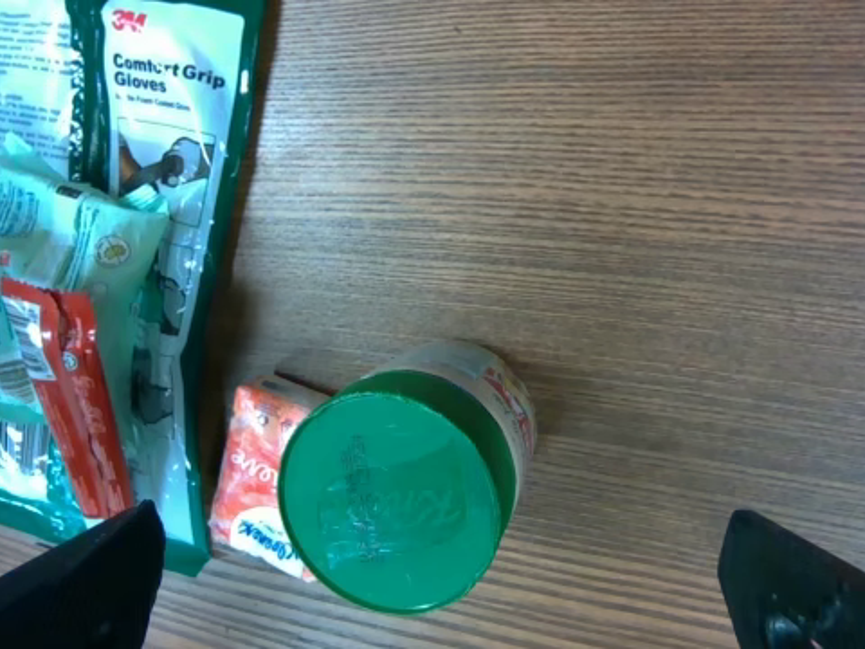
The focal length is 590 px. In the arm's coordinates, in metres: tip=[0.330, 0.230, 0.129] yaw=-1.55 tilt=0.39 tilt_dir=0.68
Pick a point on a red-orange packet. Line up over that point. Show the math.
Red-orange packet: at (53, 316)
Where the gripper would land: (506, 414)
Error right in the image ≈ -0.158 m
Error up in the image ≈ 0.024 m
Image right, in the arm's axes = (cos(yaw), sin(yaw)) = (cos(-1.55), sin(-1.55)) = (0.021, -1.000)
Image up, in the arm's axes = (-sin(yaw), cos(yaw)) = (1.000, 0.021)
Move = error right × image right + error up × image up = -0.158 × (0.021, -1.000) + 0.024 × (1.000, 0.021) = (0.021, 0.159) m
New position = tip + move = (0.330, 0.230) + (0.021, 0.159) = (0.351, 0.389) m
Length of the move = √(0.021² + 0.159²) = 0.160 m
Already lined up (within 0.02 m)? 0.160 ≥ 0.02, so no
